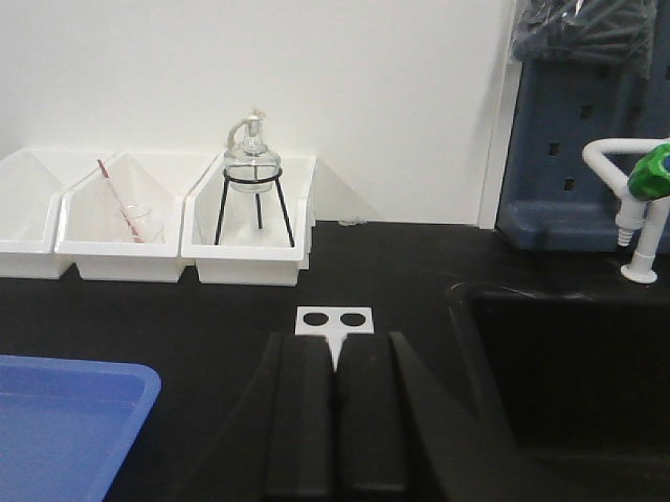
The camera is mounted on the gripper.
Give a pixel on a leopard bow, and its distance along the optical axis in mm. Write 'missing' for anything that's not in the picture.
missing
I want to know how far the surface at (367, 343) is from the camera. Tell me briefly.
Somewhere near 111 mm.
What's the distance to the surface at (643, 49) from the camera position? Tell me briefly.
652 mm, roughly.
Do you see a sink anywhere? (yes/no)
Yes.
